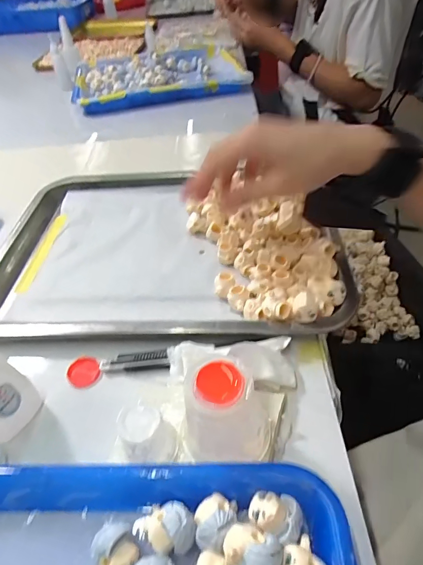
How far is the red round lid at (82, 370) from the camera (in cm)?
31.3
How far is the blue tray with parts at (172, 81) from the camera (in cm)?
78.3
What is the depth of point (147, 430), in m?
0.23
